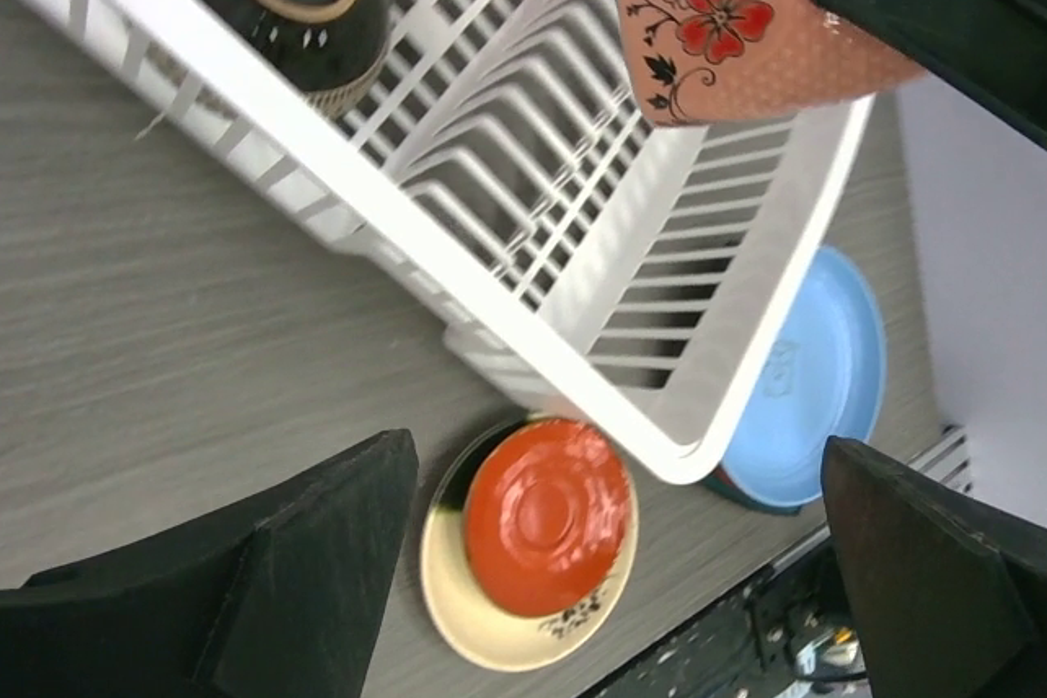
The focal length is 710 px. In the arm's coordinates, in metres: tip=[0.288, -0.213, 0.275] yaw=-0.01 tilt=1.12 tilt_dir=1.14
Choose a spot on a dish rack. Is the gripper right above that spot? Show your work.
Dish rack: pixel (600, 240)
Going straight down, the gripper lands at: (275, 430)
Gap right in the picture ~ 0.188 m
Gap up in the picture ~ 0.123 m
Picture right, in the arm's axes = (cos(yaw), sin(yaw)) = (cos(-0.01), sin(-0.01)) = (1.000, -0.010)
Picture up, in the arm's axes = (-sin(yaw), cos(yaw)) = (0.010, 1.000)
Move = gap right * picture right + gap up * picture up = 0.188 * (1.000, -0.010) + 0.123 * (0.010, 1.000) = (0.189, 0.121) m
Target = tip + move = (0.288, -0.213) + (0.189, 0.121) = (0.477, -0.092) m
Length of the move = sqrt(0.189**2 + 0.121**2) = 0.224 m
Lined up (within 0.02 m)? 0.224 >= 0.02, so no
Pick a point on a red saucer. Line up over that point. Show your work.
Red saucer: pixel (548, 501)
Going straight down, the gripper lands at: (275, 430)
Gap right in the picture ~ 0.151 m
Gap up in the picture ~ -0.043 m
Picture right, in the arm's axes = (cos(yaw), sin(yaw)) = (cos(-0.01), sin(-0.01)) = (1.000, -0.010)
Picture up, in the arm's axes = (-sin(yaw), cos(yaw)) = (0.010, 1.000)
Move = gap right * picture right + gap up * picture up = 0.151 * (1.000, -0.010) + (-0.043) * (0.010, 1.000) = (0.151, -0.045) m
Target = tip + move = (0.288, -0.213) + (0.151, -0.045) = (0.439, -0.258) m
Length of the move = sqrt(0.151**2 + (-0.045)**2) = 0.158 m
Already lined up (within 0.02 m)? 0.158 >= 0.02, so no
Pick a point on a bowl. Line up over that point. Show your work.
Bowl: pixel (504, 643)
Going straight down, the gripper lands at: (275, 430)
Gap right in the picture ~ 0.128 m
Gap up in the picture ~ -0.124 m
Picture right, in the arm's axes = (cos(yaw), sin(yaw)) = (cos(-0.01), sin(-0.01)) = (1.000, -0.010)
Picture up, in the arm's axes = (-sin(yaw), cos(yaw)) = (0.010, 1.000)
Move = gap right * picture right + gap up * picture up = 0.128 * (1.000, -0.010) + (-0.124) * (0.010, 1.000) = (0.127, -0.125) m
Target = tip + move = (0.288, -0.213) + (0.127, -0.125) = (0.415, -0.338) m
Length of the move = sqrt(0.127**2 + (-0.125)**2) = 0.178 m
Already lined up (within 0.02 m)? 0.178 >= 0.02, so no
